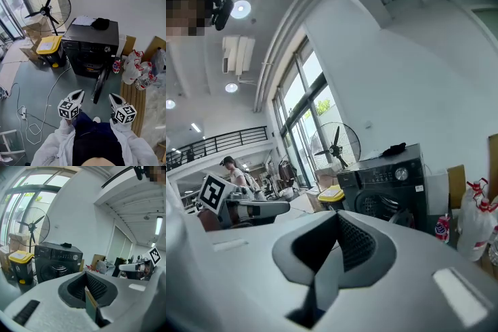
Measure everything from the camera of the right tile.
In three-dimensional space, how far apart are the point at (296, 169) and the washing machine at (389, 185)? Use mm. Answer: 4074 millimeters
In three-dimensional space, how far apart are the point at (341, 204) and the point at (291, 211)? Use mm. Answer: 1841 millimeters
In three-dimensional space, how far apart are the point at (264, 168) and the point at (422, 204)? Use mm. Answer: 7310 millimeters
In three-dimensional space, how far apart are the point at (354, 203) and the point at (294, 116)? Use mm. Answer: 3250 millimeters
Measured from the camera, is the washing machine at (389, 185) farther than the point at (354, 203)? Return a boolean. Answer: False
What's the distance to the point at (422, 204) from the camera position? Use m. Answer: 0.419 meters
